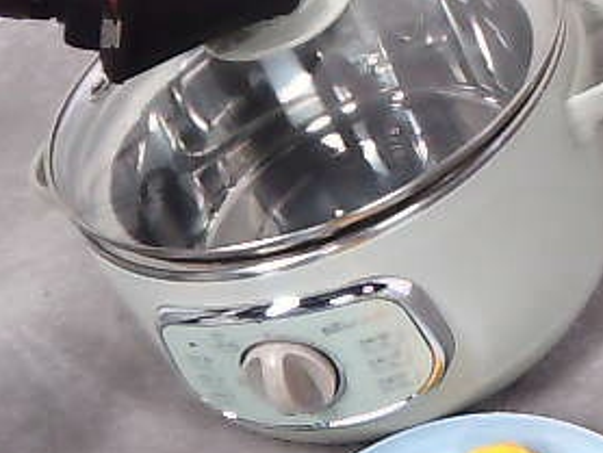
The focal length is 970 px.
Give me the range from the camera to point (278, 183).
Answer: Point (278, 183) sits about 542 mm away.
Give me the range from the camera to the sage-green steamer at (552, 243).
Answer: The sage-green steamer at (552, 243) sits about 397 mm away.
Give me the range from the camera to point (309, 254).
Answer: Point (309, 254) sits about 363 mm away.
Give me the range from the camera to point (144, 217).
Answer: Point (144, 217) sits about 473 mm away.
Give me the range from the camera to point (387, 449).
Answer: Point (387, 449) sits about 422 mm away.
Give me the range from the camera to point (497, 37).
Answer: Point (497, 37) sits about 477 mm away.
